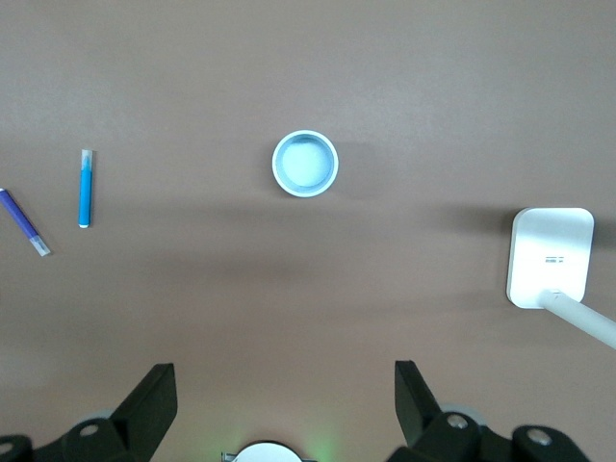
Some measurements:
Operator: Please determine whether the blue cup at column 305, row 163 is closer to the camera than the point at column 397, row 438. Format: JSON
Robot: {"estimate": true}
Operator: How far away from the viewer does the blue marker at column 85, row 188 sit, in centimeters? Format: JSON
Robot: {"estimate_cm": 61.7}
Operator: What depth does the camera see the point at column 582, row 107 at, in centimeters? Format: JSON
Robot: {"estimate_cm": 56.2}
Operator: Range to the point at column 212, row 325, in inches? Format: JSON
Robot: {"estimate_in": 26.2}
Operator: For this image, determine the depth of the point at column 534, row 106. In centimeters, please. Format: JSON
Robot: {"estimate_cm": 56.5}
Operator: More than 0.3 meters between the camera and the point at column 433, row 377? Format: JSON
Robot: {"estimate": true}
